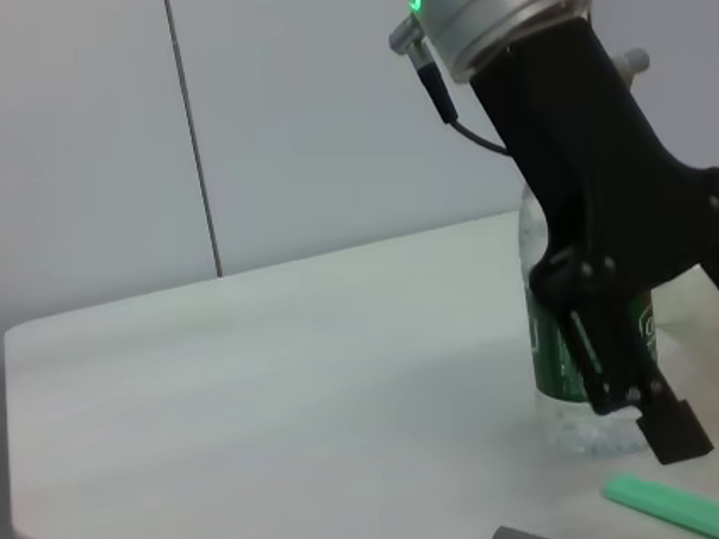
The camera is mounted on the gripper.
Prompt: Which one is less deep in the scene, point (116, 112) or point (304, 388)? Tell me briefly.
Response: Point (304, 388) is nearer.

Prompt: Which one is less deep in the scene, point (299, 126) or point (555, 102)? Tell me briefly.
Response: Point (555, 102) is nearer.

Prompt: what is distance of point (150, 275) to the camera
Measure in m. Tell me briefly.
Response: Somewhere near 0.922 m.

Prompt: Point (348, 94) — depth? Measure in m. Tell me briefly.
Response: It's roughly 0.944 m from the lens.

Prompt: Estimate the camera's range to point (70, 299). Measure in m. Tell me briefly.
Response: About 0.903 m.

